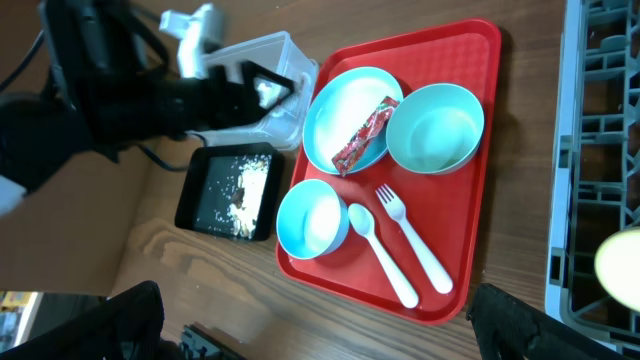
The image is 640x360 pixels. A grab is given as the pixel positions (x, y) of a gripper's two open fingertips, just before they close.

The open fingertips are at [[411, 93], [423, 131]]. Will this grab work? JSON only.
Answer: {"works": true}

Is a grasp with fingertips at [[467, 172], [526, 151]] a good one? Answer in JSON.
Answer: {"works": false, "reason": "finger_hits_object"}

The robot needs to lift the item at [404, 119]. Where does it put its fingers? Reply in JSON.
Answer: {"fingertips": [[454, 126], [464, 78]]}

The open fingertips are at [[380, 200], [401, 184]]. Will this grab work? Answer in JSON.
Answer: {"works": false, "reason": "off_balance"}

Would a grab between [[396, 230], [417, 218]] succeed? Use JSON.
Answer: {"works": true}

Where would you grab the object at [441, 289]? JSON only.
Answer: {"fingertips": [[401, 241], [424, 226]]}

